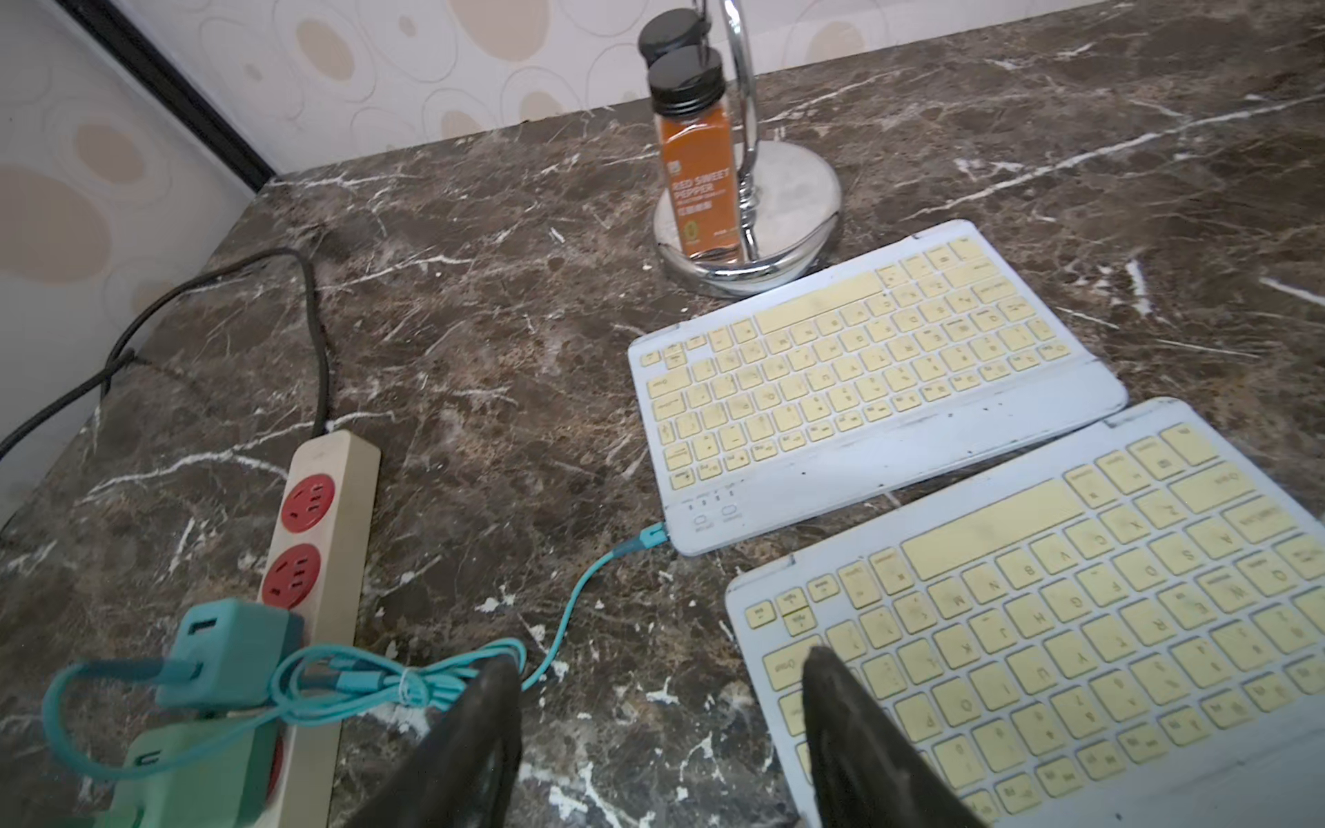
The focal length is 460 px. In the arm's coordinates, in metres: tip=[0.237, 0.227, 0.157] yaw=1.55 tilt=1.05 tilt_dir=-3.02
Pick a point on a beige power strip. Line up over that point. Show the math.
Beige power strip: at (319, 539)
Spot straight below the gripper: (740, 705)
Gap right in the image ≈ -0.247 m
Gap up in the image ≈ 0.081 m
Image right, in the arm's axes = (cos(yaw), sin(yaw)) = (cos(1.55), sin(1.55)) = (0.021, 1.000)
Image up, in the arm's axes = (-sin(yaw), cos(yaw)) = (-1.000, 0.021)
Move = gap right × image right + gap up × image up = -0.247 × (0.021, 1.000) + 0.081 × (-1.000, 0.021) = (-0.086, -0.245) m
New position = tip + move = (0.237, 0.227) + (-0.086, -0.245) = (0.151, -0.018) m
Distance to move = √((-0.086)² + (-0.245)²) = 0.260 m
Lined up before the move (within 0.02 m)? 0.260 ≥ 0.02, so no
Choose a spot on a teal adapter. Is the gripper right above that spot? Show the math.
Teal adapter: at (237, 636)
Spot straight below the gripper: (740, 705)
Gap right in the image ≈ -0.225 m
Gap up in the image ≈ 0.023 m
Image right, in the arm's axes = (cos(yaw), sin(yaw)) = (cos(1.55), sin(1.55)) = (0.021, 1.000)
Image up, in the arm's axes = (-sin(yaw), cos(yaw)) = (-1.000, 0.021)
Move = gap right × image right + gap up × image up = -0.225 × (0.021, 1.000) + 0.023 × (-1.000, 0.021) = (-0.028, -0.225) m
New position = tip + move = (0.237, 0.227) + (-0.028, -0.225) = (0.209, 0.002) m
Distance to move = √((-0.028)² + (-0.225)²) = 0.227 m
Lined up (within 0.02 m)? 0.227 ≥ 0.02, so no
